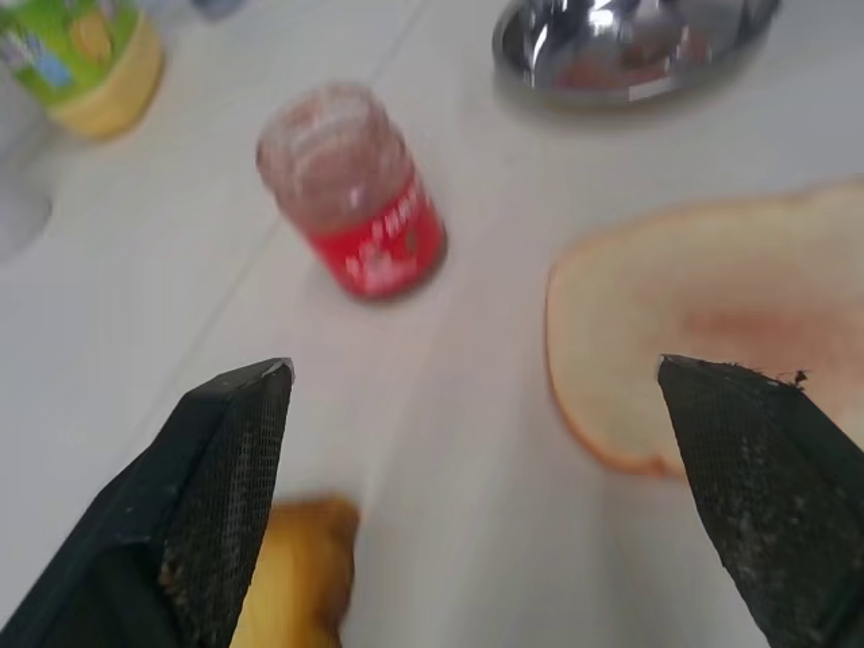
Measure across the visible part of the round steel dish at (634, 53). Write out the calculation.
Physical span: about 12.4 cm
Opposite edges: (494, 53), (749, 53)
Span in pixels = 749 - 494 = 255 px
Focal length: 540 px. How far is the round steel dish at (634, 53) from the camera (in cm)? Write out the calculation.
Distance from the camera = focal length * physical span / span in pixels = 540 * 12.4 / 255 = 26.3 cm
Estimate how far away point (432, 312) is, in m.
0.233
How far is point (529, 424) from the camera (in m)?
0.191
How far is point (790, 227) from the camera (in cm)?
18.6
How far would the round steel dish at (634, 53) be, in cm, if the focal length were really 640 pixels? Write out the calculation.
Distance from the camera = focal length * physical span / span in pixels = 640 * 12.4 / 255 = 31.1 cm
